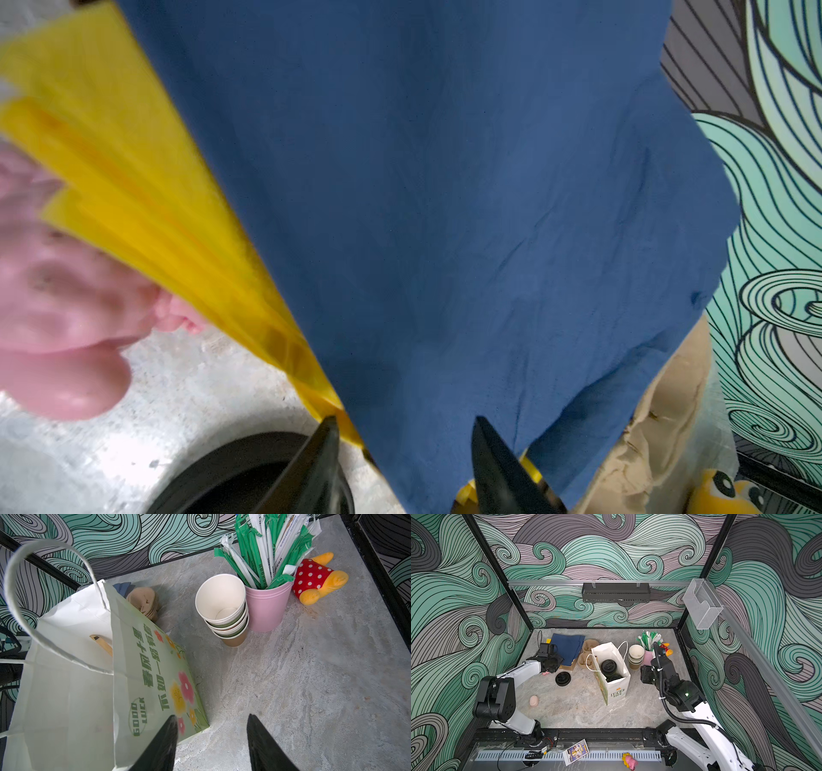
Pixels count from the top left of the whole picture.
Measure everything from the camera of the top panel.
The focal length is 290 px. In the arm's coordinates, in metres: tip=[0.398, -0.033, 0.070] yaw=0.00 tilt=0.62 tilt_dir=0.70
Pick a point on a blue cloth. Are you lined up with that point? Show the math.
Blue cloth: pixel (444, 200)
Where the gripper would land, going straight down: (395, 422)
Gap right in the image ≈ 0.023 m
Gap up in the image ≈ 0.072 m
Image right, in the arm's axes = (cos(yaw), sin(yaw)) = (cos(0.00), sin(0.00)) = (1.000, 0.000)
Image up, in the arm's axes = (-sin(yaw), cos(yaw)) = (0.000, 1.000)
Move = gap right × image right + gap up × image up = 0.023 × (1.000, 0.000) + 0.072 × (0.000, 1.000) = (0.023, 0.072) m
Goal = tip + move = (0.398, -0.033) + (0.023, 0.072) = (0.421, 0.039) m
Distance to move = √(0.023² + 0.072²) = 0.076 m
Lined up (within 0.02 m)? 0.076 ≥ 0.02, so no
